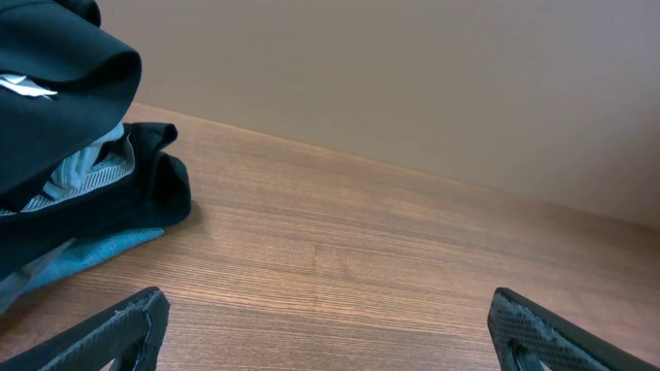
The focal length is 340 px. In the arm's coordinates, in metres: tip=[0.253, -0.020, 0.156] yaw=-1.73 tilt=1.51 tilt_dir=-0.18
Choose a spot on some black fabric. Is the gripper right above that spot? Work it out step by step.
Black fabric: at (142, 201)
Spot straight below the gripper: below the image
Gap right in the image ~ -0.134 m
Gap up in the image ~ 0.184 m
Image right, in the arm's axes = (cos(yaw), sin(yaw)) = (cos(-1.73), sin(-1.73)) = (-0.159, -0.987)
Image up, in the arm's axes = (-sin(yaw), cos(yaw)) = (0.987, -0.159)
Move = gap right * image right + gap up * image up = -0.134 * (-0.159, -0.987) + 0.184 * (0.987, -0.159) = (0.203, 0.103) m
New position = tip + move = (0.253, -0.020) + (0.203, 0.103) = (0.456, 0.083) m
Length of the move = sqrt(0.203**2 + 0.103**2) = 0.228 m
Lined up (within 0.02 m)? 0.228 >= 0.02, so no
